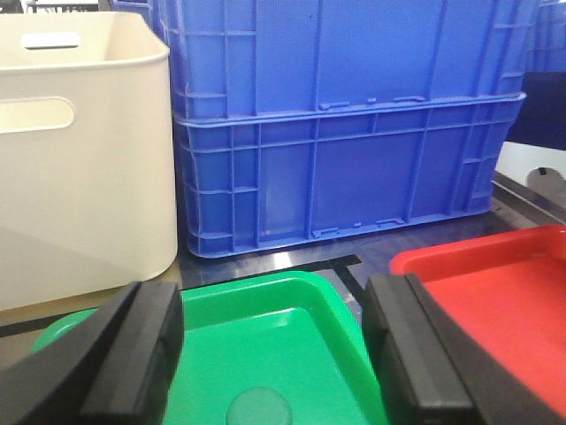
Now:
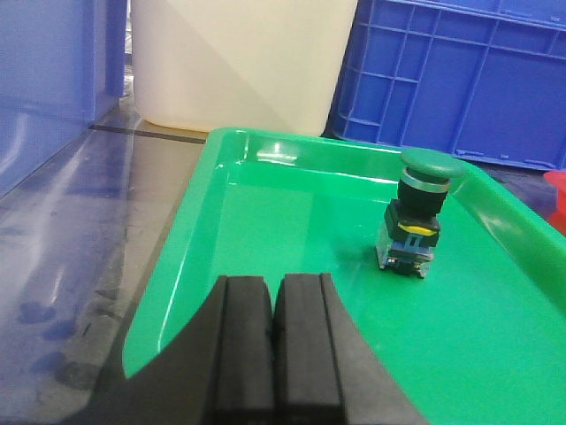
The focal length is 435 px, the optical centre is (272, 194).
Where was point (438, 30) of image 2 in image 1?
[263, 140]
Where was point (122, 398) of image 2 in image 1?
on the gripper
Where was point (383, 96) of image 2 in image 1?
[227, 208]
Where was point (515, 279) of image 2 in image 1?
out of view
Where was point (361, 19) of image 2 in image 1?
[182, 144]
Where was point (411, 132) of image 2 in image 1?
[266, 230]
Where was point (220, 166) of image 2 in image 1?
hidden
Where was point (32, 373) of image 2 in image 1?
out of view
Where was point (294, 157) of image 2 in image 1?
hidden
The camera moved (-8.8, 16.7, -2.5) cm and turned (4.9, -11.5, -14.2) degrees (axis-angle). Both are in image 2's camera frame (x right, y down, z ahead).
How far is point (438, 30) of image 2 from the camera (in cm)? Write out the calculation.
Same point in image 1: (263, 140)
Lens distortion: small
Corrected for the turn = (263, 140) rotated by (-4.9, 11.5, 14.2) degrees = (359, 187)
Disparity in y = 187 − 30 = 157 px
Pixels from centre = 187 − 194 = -7 px
Depth = (focal length × move down − pixels from centre × move ahead) ÷ disparity = (435 × 16.7 − (-7) × (-2.5)) ÷ 157 = (7264.5 − 17.5) ÷ 157 = 7247 ÷ 157 = 46.2 cm
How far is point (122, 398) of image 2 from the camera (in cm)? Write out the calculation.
Same point in image 1: it moves with the camera, so can't triangulate
Depth by eye ≈ 6.2 cm
